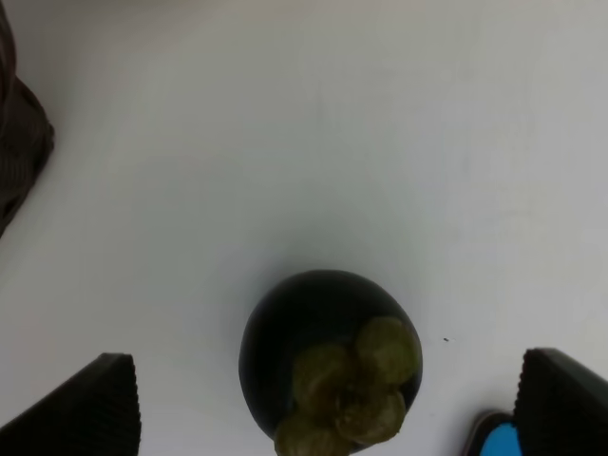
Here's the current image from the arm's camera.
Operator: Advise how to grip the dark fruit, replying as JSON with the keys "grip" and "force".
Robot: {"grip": "close the fingers evenly on opposite sides of the fruit", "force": "gentle but firm, so it neither slips nor bruises"}
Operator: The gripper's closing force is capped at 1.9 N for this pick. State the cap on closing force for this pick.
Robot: 1.9 N
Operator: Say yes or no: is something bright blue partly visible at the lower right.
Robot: Yes, partly visible
Operator: Please tell me the depth of the mangosteen at <327, 365> as seen from the camera. Report lengths in inches. Roughly is fine. Write numbers in words.
Robot: seven inches
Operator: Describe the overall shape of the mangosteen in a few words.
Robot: Round, roughly a ball
